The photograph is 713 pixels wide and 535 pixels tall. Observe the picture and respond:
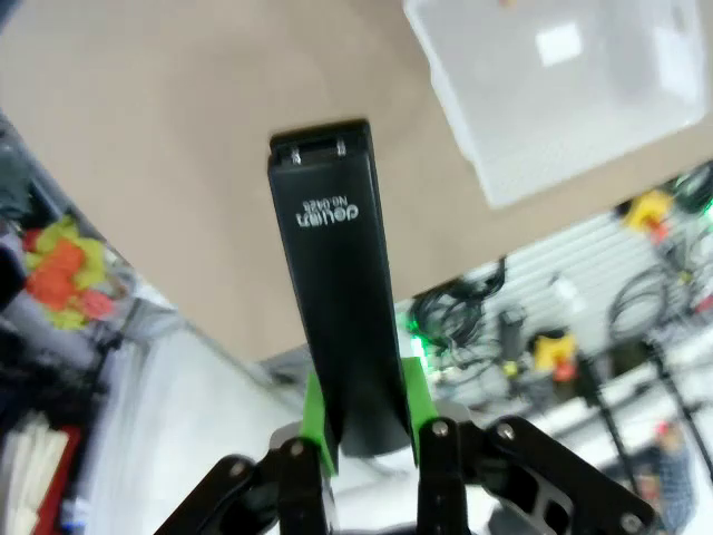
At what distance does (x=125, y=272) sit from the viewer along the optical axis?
1.43 metres

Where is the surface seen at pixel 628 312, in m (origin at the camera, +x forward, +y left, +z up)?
(0.786, -0.628, -0.089)

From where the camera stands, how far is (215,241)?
1.532ft

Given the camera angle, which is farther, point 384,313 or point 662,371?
point 662,371

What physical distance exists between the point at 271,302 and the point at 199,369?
4.486 feet

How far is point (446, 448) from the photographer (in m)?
0.10

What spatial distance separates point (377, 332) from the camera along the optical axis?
0.12 metres

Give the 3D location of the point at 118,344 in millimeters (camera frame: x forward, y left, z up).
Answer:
(1874, 1268, -377)

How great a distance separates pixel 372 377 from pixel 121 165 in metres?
0.41

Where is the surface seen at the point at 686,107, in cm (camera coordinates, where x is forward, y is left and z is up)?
(31.3, -36.7, 18.5)

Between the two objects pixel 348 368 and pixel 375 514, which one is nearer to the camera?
pixel 348 368

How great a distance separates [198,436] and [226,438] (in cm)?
16.2

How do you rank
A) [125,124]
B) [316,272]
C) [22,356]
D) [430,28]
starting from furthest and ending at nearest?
[22,356]
[125,124]
[430,28]
[316,272]

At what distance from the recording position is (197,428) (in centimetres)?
151.1

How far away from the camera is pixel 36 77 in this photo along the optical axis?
0.31 metres

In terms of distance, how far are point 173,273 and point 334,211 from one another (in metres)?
0.46

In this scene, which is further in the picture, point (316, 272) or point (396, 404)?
point (396, 404)

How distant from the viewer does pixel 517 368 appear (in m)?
0.81

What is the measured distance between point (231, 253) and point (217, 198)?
7.6 centimetres

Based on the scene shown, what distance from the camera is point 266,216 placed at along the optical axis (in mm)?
450

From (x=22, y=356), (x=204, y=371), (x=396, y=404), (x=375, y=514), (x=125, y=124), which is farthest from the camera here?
(x=22, y=356)

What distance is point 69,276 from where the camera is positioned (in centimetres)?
133.1

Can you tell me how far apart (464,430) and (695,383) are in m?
1.09
